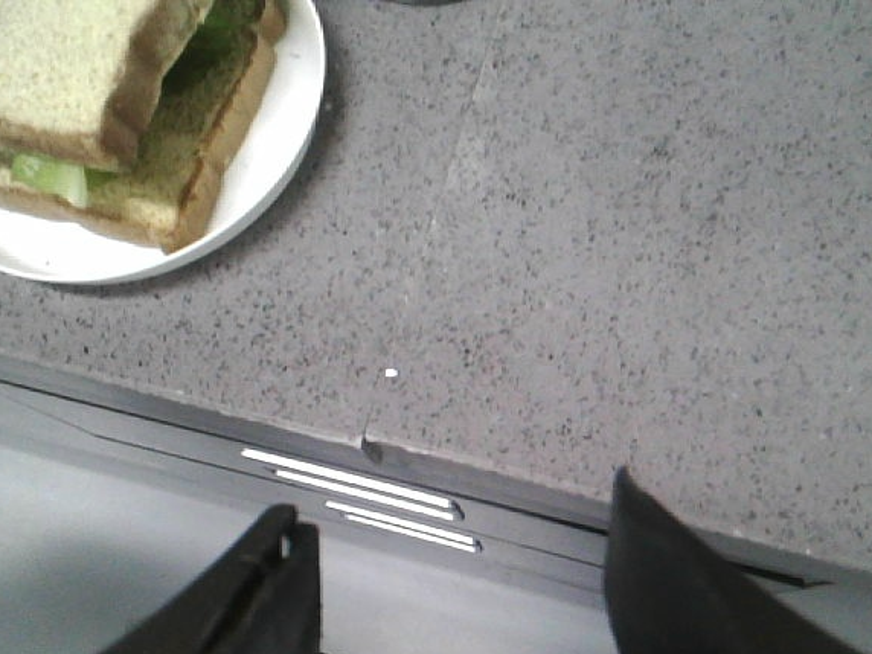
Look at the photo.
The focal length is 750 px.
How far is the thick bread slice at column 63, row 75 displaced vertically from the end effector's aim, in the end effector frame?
6.7 centimetres up
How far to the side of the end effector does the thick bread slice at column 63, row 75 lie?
13.8 centimetres to the left
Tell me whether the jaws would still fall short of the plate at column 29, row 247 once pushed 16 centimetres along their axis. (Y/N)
Y
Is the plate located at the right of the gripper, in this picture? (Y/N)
N
